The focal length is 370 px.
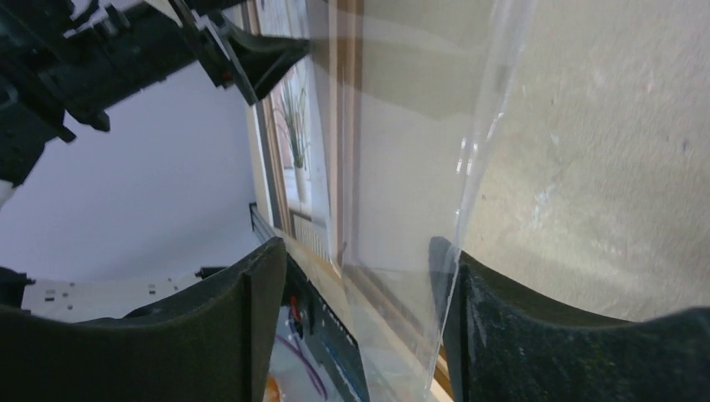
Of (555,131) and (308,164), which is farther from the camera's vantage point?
(308,164)

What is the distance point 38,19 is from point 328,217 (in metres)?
0.284

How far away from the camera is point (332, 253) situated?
1.390ft

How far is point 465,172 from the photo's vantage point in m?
0.212

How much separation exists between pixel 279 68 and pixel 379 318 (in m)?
0.254

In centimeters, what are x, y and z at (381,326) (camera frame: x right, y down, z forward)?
(1.9, 11.2, 34.3)

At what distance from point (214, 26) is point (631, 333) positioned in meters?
0.292

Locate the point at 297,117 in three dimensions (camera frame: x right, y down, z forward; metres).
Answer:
(-0.078, -0.110, 0.445)

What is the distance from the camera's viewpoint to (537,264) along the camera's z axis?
0.179 m

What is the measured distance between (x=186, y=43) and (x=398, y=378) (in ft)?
1.106

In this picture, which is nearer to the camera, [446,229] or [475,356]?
[475,356]

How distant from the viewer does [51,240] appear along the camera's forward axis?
67.0cm

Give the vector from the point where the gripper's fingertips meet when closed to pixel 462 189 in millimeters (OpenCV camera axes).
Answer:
(62, -26, 66)

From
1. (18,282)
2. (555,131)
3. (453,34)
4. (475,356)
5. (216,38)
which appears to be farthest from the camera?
(18,282)

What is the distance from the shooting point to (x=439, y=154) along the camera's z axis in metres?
0.228

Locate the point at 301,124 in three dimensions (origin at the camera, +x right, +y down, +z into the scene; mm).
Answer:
(-71, -99, 432)

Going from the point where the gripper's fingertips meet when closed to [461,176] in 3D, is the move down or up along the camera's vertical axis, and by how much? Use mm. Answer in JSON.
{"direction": "up", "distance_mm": 33}

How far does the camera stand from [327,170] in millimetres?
382

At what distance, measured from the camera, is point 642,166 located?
0.429ft

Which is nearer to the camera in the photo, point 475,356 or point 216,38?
point 475,356

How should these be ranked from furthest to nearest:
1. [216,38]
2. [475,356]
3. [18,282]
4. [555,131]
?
[18,282] > [216,38] > [555,131] > [475,356]

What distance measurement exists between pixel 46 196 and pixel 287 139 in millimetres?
496

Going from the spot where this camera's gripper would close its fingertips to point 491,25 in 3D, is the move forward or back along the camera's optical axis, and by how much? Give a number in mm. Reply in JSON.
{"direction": "forward", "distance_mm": 25}

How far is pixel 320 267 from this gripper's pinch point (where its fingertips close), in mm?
337

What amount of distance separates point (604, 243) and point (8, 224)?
86.7cm

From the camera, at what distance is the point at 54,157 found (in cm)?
63.4

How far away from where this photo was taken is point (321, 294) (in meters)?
0.502
